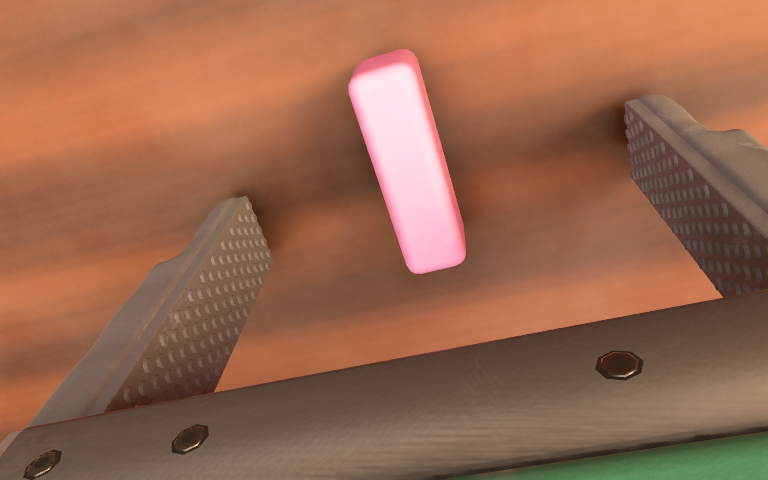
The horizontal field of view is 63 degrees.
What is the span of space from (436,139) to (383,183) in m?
0.019

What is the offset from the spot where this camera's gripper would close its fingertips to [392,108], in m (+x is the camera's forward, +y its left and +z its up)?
(-0.028, 0.013, 0.018)

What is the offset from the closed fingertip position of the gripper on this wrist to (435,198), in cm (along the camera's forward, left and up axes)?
(-1.7, 0.1, -0.4)

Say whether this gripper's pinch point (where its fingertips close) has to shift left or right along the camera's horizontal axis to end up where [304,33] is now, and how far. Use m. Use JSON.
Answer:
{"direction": "left", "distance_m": 0.037}

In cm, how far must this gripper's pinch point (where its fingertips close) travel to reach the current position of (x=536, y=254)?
4.2

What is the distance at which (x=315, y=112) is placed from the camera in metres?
0.183

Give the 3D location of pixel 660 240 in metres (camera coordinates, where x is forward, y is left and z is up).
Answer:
(0.195, -0.087, 0.000)

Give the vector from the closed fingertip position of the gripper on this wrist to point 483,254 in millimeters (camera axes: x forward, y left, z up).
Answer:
(17, -17, -20)

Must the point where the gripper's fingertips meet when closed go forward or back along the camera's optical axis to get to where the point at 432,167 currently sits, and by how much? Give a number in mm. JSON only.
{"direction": "back", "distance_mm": 21}

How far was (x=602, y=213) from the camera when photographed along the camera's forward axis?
0.192 m

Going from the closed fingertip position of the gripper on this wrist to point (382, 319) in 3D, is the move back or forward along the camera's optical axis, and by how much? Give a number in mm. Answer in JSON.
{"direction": "forward", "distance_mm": 31}

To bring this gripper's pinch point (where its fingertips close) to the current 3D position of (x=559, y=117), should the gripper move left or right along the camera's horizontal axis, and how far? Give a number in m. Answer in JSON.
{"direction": "right", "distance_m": 0.036}

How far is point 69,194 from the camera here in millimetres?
201

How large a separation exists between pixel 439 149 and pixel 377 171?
0.018m

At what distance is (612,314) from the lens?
8.20 inches

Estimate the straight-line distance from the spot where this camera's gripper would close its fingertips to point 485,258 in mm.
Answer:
33

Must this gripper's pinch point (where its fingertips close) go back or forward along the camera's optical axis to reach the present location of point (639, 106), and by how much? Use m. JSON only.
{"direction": "back", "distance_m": 0.022}

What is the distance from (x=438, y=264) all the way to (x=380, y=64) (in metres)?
0.057

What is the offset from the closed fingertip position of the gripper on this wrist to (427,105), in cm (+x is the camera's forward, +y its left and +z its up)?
(-1.9, 0.3, 2.0)

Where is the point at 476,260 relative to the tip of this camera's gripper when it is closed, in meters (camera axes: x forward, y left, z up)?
(0.018, -0.015, -0.022)
